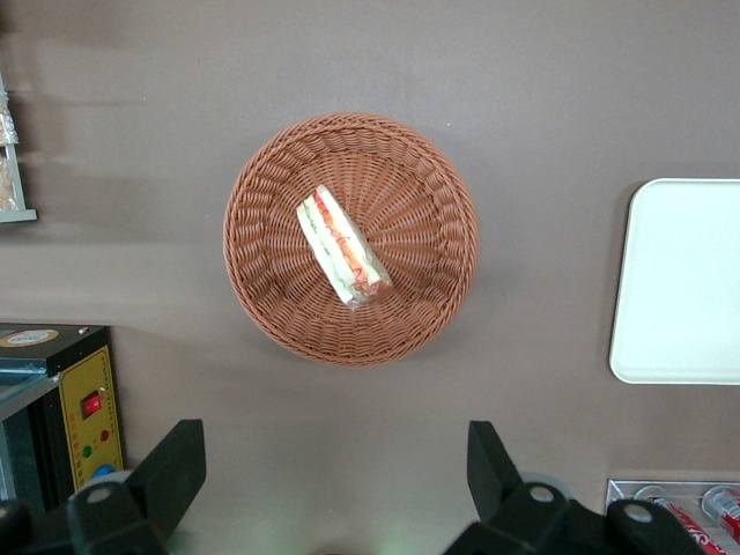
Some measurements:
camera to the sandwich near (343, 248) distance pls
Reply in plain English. It's roughly 47.6 centimeters from the lens.
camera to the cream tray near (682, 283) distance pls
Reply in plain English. It's roughly 56.8 centimeters from the lens.
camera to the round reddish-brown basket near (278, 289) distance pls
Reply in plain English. It's roughly 56.9 centimeters from the lens.
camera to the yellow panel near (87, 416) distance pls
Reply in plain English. It's roughly 55.3 centimeters from the lens.
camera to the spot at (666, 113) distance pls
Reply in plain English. It's roughly 52.6 centimeters from the lens.
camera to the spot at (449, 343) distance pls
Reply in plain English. It's roughly 59.6 centimeters from the lens.
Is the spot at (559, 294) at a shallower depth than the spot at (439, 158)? no
